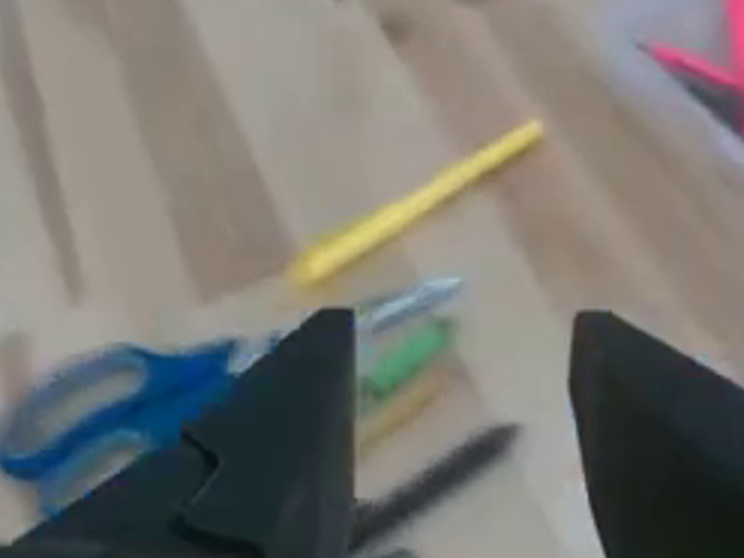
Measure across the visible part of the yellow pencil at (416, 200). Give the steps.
Real span ≈ 13.3 cm
Endpoints: (291, 279), (537, 124)
Apparent span = √((537 − 291)² + (279 − 124)²) = 291 px
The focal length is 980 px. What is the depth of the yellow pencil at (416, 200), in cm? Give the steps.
Distance from the camera = focal length × real span / apparent span = 980 × 13.3 / 291 = 44.8 cm
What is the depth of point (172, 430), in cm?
37.6
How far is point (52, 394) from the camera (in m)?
0.401
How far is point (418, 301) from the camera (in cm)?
40.6
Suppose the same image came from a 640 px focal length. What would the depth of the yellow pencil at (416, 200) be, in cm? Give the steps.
Distance from the camera = focal length × real span / apparent span = 640 × 13.3 / 291 = 29.3 cm
